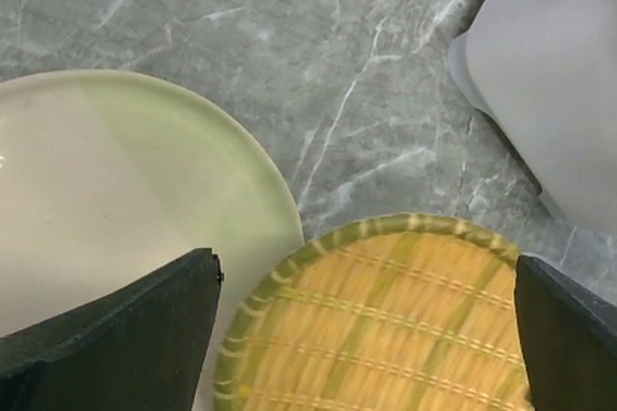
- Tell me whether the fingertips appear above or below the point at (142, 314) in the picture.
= above
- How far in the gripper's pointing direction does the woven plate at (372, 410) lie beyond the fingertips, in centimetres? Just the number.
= 2.4
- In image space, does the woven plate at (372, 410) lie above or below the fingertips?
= below
